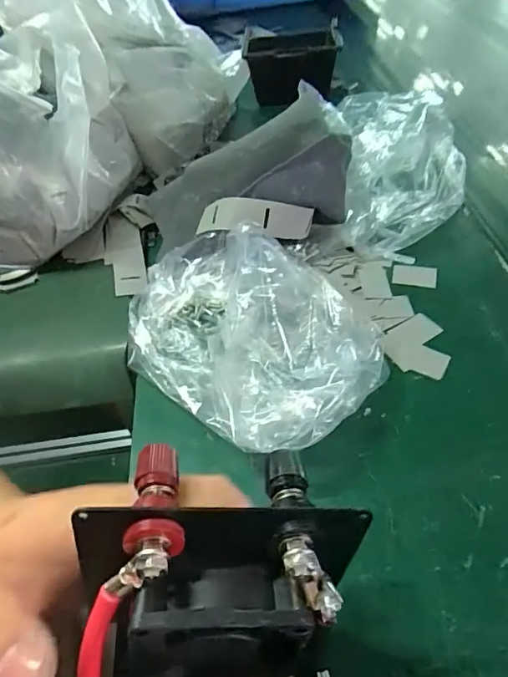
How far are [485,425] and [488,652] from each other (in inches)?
4.72

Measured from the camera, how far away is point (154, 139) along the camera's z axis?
0.465 meters

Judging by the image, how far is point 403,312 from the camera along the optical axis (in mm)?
350

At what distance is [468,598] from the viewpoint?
224mm

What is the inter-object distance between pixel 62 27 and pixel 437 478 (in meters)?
0.437

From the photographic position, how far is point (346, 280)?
1.203 feet

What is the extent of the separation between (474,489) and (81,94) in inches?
15.05

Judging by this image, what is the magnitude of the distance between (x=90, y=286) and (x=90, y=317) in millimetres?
32

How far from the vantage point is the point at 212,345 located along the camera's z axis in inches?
13.02

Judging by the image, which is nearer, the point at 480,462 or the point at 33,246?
the point at 480,462

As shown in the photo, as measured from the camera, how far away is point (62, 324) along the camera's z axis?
1.204ft

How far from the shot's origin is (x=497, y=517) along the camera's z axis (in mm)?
247

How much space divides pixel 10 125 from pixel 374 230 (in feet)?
0.915

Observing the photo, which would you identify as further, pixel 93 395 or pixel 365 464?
pixel 93 395

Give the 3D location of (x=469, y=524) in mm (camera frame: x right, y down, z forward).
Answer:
(111, 96, 246)

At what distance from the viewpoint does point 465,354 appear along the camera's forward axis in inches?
12.59

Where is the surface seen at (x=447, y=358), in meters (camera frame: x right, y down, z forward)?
(0.128, 0.014, 0.315)

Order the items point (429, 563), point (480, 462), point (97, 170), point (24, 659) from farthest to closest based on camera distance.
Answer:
point (97, 170) > point (480, 462) > point (429, 563) > point (24, 659)

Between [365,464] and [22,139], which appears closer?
[365,464]

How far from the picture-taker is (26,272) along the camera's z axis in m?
0.394

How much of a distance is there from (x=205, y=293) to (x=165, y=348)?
5.8 cm

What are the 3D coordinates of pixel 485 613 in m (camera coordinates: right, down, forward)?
(0.106, 0.126, 0.219)

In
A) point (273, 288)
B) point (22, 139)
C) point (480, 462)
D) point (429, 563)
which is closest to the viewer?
point (429, 563)
